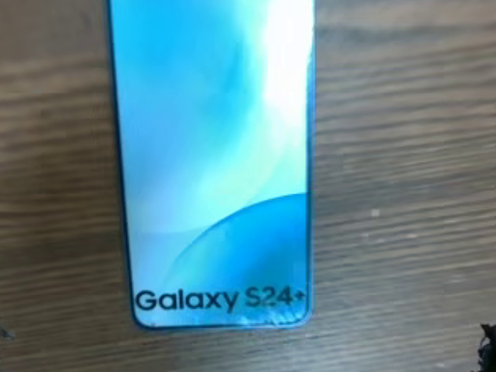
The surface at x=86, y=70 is 0.0 centimeters above the work surface.
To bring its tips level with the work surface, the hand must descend 11.8 centimeters.
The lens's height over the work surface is 20.4 centimeters.
